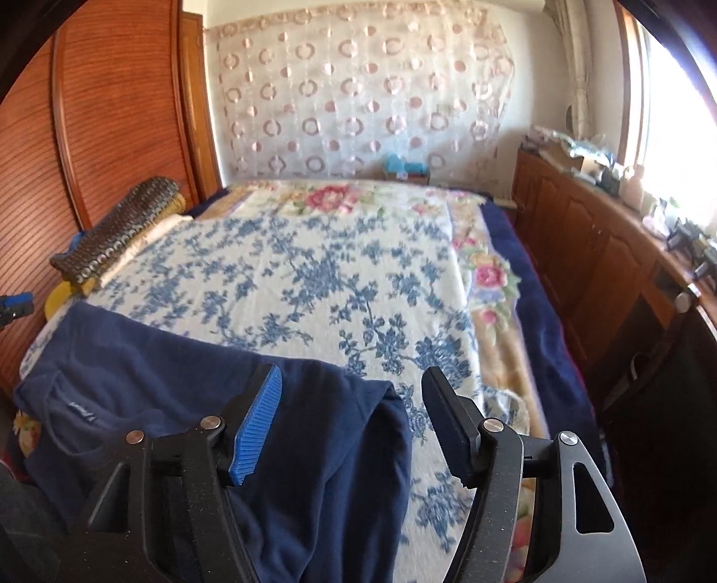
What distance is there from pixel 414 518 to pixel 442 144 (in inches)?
82.66

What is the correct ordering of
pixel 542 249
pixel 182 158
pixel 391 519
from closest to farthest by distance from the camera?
pixel 391 519, pixel 182 158, pixel 542 249

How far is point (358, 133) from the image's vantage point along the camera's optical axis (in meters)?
1.777

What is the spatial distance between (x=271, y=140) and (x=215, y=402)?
2215 mm

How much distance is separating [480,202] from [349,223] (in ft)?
3.604

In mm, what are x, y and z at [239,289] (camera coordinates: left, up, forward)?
(130, 10, 305)

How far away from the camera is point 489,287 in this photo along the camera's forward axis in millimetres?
716

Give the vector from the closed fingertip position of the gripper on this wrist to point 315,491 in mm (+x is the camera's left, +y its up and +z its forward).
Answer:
(23, -80, 7)

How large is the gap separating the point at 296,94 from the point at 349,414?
217.9 centimetres

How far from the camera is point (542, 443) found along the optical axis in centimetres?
6.4

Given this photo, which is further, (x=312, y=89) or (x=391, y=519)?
(x=312, y=89)

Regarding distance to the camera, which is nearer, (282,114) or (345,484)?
(345,484)

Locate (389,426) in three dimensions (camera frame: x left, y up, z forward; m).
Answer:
(-0.026, -0.086, 0.169)

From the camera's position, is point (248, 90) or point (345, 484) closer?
point (345, 484)

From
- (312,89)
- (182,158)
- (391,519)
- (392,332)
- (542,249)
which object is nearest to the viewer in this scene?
(391,519)

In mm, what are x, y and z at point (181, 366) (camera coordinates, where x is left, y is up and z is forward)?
(156, -63, 215)

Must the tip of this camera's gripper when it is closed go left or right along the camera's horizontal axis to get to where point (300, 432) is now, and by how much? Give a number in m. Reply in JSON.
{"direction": "left", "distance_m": 0.035}

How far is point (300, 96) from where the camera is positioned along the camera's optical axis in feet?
5.327

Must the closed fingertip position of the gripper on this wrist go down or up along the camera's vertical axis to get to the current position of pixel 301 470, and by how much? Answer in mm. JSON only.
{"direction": "down", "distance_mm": 72}

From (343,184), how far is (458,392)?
4.326ft

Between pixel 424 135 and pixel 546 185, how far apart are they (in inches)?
36.65

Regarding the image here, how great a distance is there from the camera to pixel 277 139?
1.872 metres

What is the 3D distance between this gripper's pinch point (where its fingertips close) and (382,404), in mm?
68

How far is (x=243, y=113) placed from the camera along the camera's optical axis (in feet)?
5.699

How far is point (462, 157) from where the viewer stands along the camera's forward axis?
172.1cm

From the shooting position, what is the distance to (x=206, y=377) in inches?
8.17

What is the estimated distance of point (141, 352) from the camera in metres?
0.226
